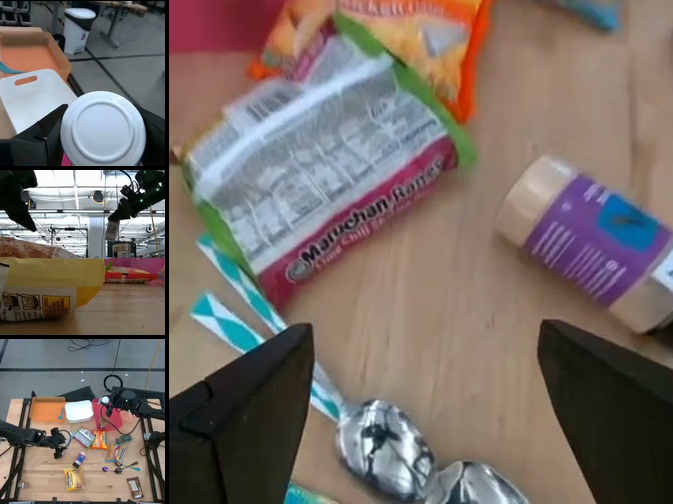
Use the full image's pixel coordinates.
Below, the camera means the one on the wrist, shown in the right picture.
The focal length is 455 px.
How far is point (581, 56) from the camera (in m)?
0.294
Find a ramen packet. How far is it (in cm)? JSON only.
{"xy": [329, 167], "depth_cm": 22.6}
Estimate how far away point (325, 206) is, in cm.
22.2
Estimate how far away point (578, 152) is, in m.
0.267
